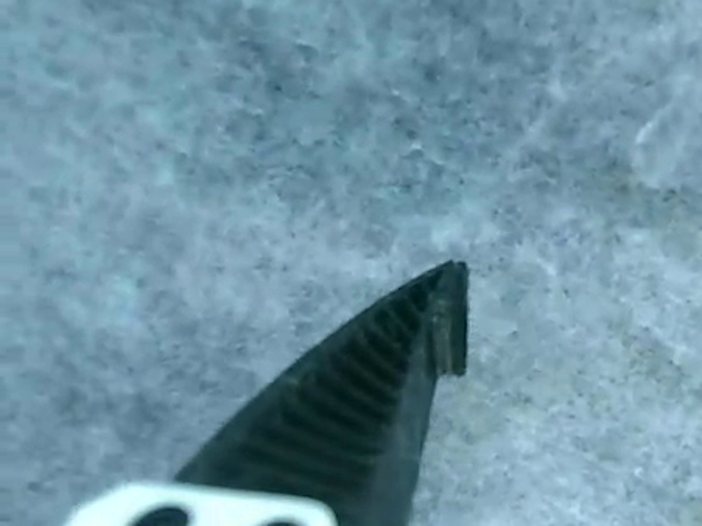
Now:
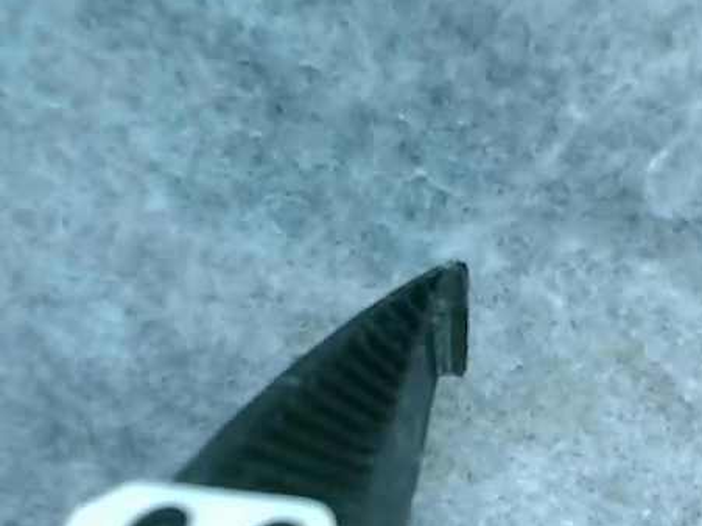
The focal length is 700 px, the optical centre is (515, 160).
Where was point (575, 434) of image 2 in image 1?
[569, 397]
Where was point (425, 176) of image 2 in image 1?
[421, 150]
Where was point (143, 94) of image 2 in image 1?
[148, 74]
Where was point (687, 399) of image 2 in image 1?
[676, 362]
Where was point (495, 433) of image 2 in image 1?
[492, 396]
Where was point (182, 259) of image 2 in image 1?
[190, 232]
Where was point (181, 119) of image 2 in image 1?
[184, 97]
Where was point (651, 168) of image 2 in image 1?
[639, 140]
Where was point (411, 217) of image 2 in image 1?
[408, 189]
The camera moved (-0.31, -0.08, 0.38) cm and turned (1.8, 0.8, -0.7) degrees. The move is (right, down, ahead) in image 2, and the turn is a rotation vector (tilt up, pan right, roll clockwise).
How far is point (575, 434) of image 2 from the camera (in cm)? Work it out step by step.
Same point in image 1: (569, 397)
Lens distortion: small
Without the rotation = (569, 397) rotated by (-1.8, -0.8, 0.7) degrees = (557, 422)
Parallax in x = 557 - 575 = -18 px
Pixels from centre = 557 - 515 = 42 px
Depth = (focal length · move right - pixels from centre · move ahead) / parallax = (700 · (-0.31) - 42 · 0.38) / (-18) = (-217 - 15.96) / (-18) = -232.96 / (-18) = 12.9 cm
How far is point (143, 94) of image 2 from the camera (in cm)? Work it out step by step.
Same point in image 1: (148, 74)
Lens distortion: small
Without the rotation = (148, 74) rotated by (-1.8, -0.8, 0.7) degrees = (138, 91)
Parallax in x = 138 - 143 = -5 px, too small to triangulate
Estimated depth ≈ 11.3 cm
